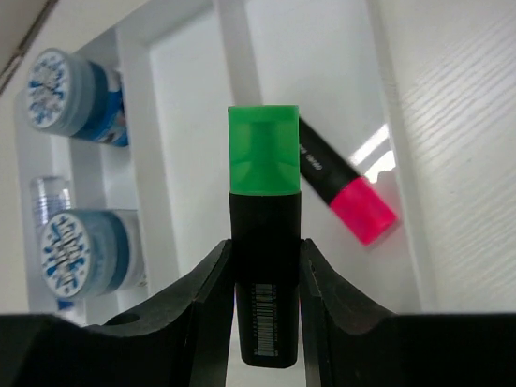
Could the gripper sweep through the whole right half of the photo and hit the pink cap @ 358,205?

Yes

Hit the pink cap @ 358,205 from its right side, as seen in the image: would it move toward the picture's middle?

Yes

